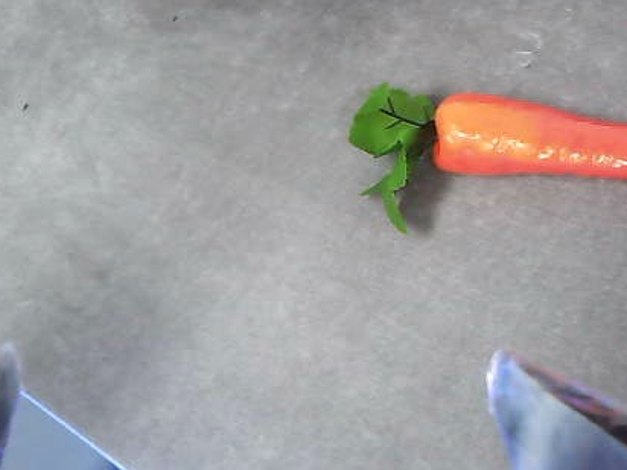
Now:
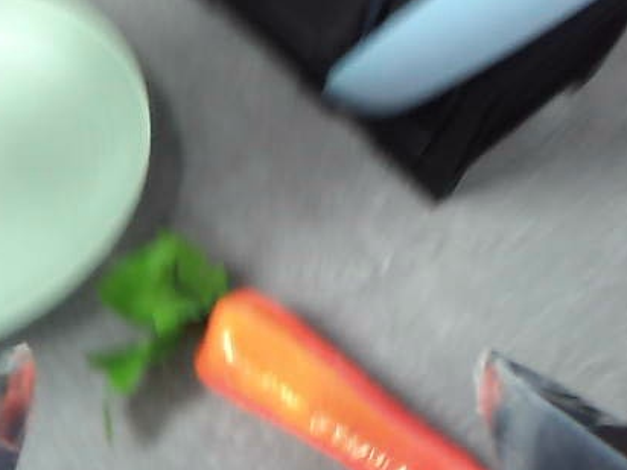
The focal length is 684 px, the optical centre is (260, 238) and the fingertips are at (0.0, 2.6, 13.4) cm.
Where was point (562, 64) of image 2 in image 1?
out of view
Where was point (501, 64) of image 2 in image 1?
out of view
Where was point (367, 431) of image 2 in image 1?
[583, 141]
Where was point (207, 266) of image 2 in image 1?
[412, 97]
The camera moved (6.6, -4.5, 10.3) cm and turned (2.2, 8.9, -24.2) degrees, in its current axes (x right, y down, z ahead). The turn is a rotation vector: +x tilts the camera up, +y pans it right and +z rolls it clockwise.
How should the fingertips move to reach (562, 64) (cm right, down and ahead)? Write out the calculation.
In image 1: out of view, so can't triangulate
Depth by eye ≈ 29.6 cm
Right of the camera = (x - centre x) * depth / focal length = (562 - 260) * 29.6 / 684 = 13.1 cm
Down from the camera = (y - centre y) * depth / focal length = (64 - 238) * 29.6 / 684 = -7.5 cm
From the fingertips = (right, down, depth) - fingertips = (13.1, -7.5, 29.6) - (0.0, 2.6, 13.4) = (13.1, -10.1, 16.2) cm
If I closed now, would that point be between the fingertips? no
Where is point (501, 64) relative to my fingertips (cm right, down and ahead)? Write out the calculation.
In image 1: out of view, so can't triangulate
Depth by eye ≈ 25.1 cm
Right of the camera = (x - centre x) * depth / focal length = (501 - 260) * 25.1 / 684 = 8.8 cm
Down from the camera = (y - centre y) * depth / focal length = (64 - 238) * 25.1 / 684 = -6.4 cm
From the fingertips = (right, down, depth) - fingertips = (8.8, -6.4, 25.1) - (0.0, 2.6, 13.4) = (8.8, -9.0, 11.7) cm
If I closed now, would that point be between the fingertips? no
